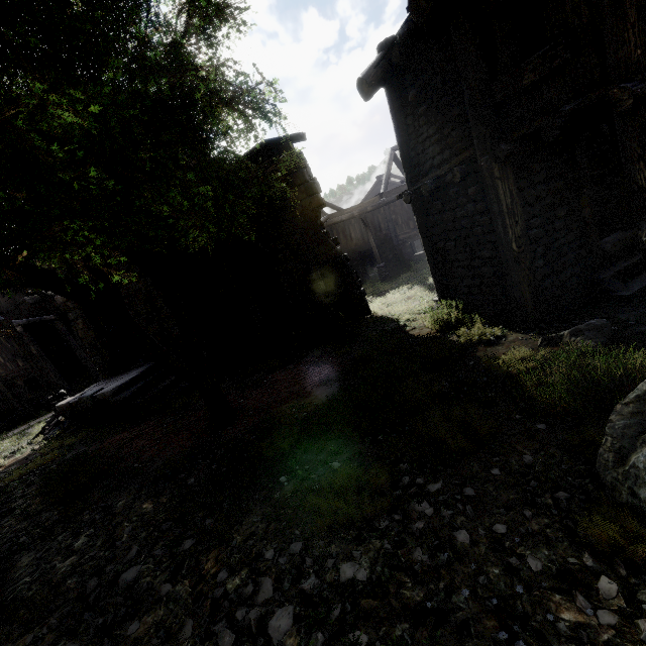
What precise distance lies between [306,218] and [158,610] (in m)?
9.46

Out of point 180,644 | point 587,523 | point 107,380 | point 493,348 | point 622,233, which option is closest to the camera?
point 587,523

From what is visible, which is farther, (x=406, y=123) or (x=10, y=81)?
(x=406, y=123)

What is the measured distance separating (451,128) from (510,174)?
1694mm

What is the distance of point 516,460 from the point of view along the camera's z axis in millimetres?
3660

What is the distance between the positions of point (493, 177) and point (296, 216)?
19.3ft

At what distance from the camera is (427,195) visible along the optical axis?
787 cm

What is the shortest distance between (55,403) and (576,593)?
1731cm

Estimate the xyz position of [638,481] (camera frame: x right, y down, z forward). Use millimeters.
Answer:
(2512, 1266, 2572)

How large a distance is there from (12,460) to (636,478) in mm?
14927

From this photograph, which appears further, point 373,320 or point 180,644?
point 373,320

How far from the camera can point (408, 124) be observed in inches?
319

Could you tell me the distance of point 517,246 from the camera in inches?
253

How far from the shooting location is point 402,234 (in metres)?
22.5

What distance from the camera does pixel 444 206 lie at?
794cm

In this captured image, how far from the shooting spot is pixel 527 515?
9.80ft

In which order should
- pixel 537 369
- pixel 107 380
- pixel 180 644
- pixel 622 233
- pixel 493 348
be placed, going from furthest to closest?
1. pixel 107 380
2. pixel 622 233
3. pixel 493 348
4. pixel 537 369
5. pixel 180 644

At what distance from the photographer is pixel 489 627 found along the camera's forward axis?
7.64ft

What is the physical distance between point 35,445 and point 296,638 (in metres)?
13.1

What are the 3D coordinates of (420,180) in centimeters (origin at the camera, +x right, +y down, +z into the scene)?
(253, -371, 840)

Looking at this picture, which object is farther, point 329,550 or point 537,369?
point 537,369

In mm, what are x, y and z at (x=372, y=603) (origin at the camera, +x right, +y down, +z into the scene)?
(424, 2378, 2742)
